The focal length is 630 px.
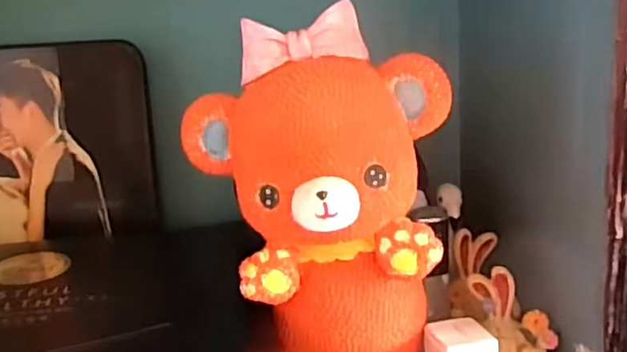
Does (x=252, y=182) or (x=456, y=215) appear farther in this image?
(x=456, y=215)

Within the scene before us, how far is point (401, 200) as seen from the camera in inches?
13.80

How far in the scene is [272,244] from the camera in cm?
36.1

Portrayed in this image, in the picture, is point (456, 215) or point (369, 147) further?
point (456, 215)

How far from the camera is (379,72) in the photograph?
355mm

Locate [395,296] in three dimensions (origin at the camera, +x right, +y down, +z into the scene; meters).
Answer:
(0.048, 0.071, 0.373)

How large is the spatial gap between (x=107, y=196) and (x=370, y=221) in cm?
29.3

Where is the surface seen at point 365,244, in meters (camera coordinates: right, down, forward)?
(0.030, 0.040, 0.368)

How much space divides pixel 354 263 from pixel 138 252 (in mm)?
258

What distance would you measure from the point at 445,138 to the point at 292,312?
28.3 centimetres

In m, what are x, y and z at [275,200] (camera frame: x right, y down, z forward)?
(-0.021, 0.013, 0.338)

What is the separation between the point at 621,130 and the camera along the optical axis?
34.8cm

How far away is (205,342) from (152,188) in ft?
0.47

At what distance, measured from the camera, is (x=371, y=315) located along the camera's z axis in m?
0.37

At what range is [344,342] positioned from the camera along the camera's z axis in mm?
373

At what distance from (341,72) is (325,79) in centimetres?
1.0

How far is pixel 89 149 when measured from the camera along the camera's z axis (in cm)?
53.4

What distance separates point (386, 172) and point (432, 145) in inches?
10.62

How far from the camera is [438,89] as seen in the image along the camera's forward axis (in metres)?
0.35

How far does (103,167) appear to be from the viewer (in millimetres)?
540
